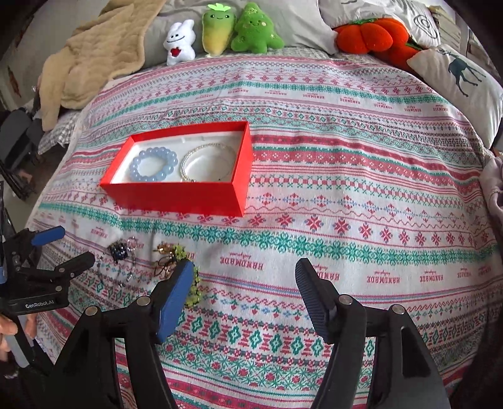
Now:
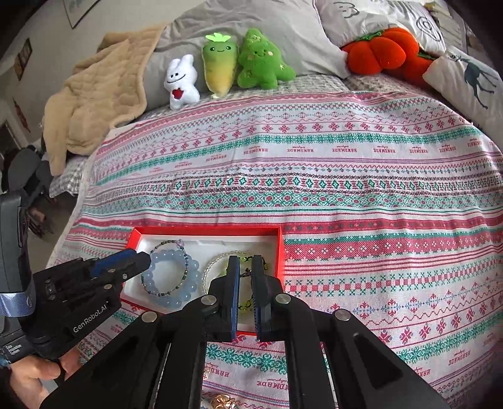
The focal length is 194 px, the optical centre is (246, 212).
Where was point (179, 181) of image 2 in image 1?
[171, 111]
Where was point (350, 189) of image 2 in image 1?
[313, 120]
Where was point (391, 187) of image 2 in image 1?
[352, 124]
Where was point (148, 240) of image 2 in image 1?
[138, 146]
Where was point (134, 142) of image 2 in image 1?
[132, 89]
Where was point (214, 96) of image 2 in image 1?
[208, 56]
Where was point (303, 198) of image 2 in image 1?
[271, 120]
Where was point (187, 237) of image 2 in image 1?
[173, 137]
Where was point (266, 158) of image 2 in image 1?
[246, 96]
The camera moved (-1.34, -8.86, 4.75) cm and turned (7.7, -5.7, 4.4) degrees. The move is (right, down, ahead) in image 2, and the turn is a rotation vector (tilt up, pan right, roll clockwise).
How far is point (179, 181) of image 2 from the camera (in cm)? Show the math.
Match in image 1: (171, 111)
Lens distortion: too large to triangulate
Depth by eye ≈ 30.5 cm
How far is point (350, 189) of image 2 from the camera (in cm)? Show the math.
Match in image 1: (313, 120)
Lens distortion: too large to triangulate
Depth by eye ≈ 23.3 cm
